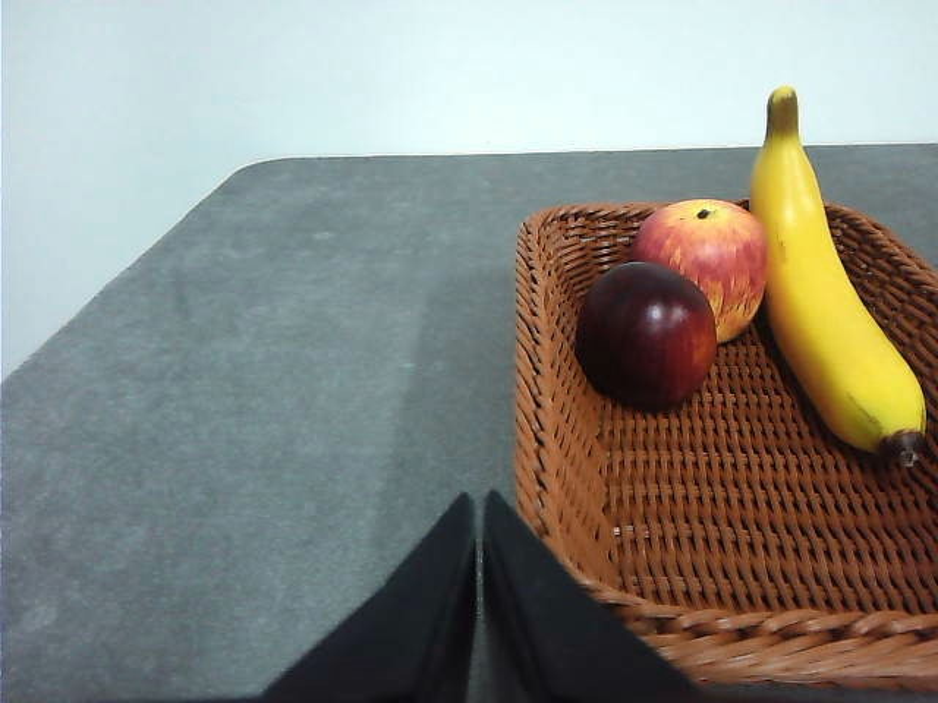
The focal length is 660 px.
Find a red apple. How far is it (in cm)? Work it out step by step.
Position in the image: (705, 237)
Edge pixels: (663, 208), (760, 301)
Apparent span = sqrt((760 - 663)^2 + (301 - 208)^2) = 134 px
Real span: about 6.8 cm
Depth = focal length * real span / apparent span = 660 * 6.8 / 134 = 33.5 cm
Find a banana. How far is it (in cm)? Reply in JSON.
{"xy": [865, 391], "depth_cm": 27.1}
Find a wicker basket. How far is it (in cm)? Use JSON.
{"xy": [767, 555], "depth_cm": 24.3}
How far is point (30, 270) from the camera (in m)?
0.774
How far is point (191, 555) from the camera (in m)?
0.261
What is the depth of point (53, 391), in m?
0.355
